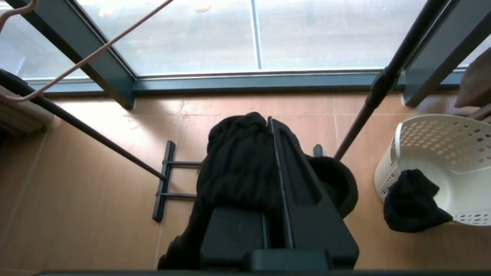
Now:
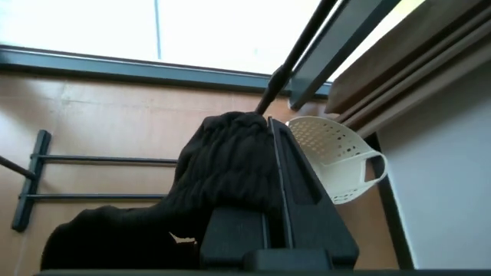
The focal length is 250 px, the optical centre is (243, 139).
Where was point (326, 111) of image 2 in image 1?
[457, 105]
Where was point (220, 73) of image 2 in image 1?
[319, 74]
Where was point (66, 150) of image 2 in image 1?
[186, 157]
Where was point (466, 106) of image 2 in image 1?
out of view
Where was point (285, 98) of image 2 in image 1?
[398, 94]
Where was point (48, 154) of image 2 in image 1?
[174, 160]
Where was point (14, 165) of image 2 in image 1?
[152, 169]
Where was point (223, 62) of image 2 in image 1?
[322, 63]
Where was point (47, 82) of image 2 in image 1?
[171, 101]
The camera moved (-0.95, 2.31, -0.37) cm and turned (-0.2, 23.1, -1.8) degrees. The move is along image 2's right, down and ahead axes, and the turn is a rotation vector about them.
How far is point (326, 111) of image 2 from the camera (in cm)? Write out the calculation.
In image 1: (457, 105)
Lens distortion: small
Corrected for the turn = (457, 105) rotated by (0.2, -23.1, 1.8) degrees = (322, 115)
Shift in x = 322 - 326 = -4 px, too small to triangulate
Depth ≈ 146.5 cm
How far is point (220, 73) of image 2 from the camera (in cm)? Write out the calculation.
In image 1: (319, 74)
Lens distortion: small
Corrected for the turn = (319, 74) rotated by (0.2, -23.1, 1.8) degrees = (218, 76)
Shift in y = 76 - 73 = 3 px, too small to triangulate
Depth ≈ 137.0 cm
